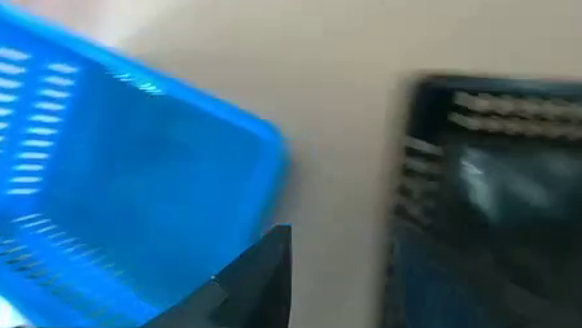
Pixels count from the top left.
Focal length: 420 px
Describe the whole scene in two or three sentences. A blurry view looks down on a pale beige surface with a bright blue plastic basket on the left and a black slotted container on the right. Something shiny or see-through seems to be inside the black container. Dark gripper parts show at the bottom edge.
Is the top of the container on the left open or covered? Open
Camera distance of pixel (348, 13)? about 8.1 inches
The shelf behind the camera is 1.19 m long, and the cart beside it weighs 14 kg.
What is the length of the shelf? 1.19 m
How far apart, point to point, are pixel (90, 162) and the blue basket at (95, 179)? about 0.4 inches
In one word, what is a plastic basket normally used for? Storage
